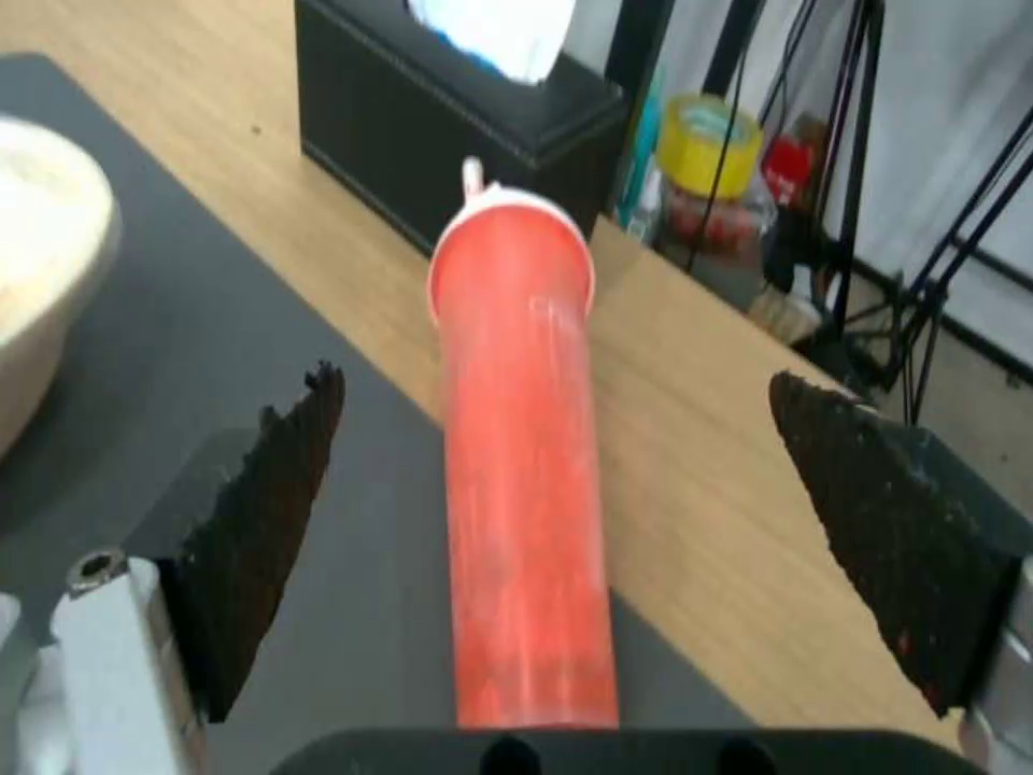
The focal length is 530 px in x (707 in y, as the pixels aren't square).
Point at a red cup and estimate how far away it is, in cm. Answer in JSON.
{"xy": [527, 451], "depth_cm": 21.7}
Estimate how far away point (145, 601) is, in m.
0.069
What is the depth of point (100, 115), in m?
0.367
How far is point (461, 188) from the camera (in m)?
0.326
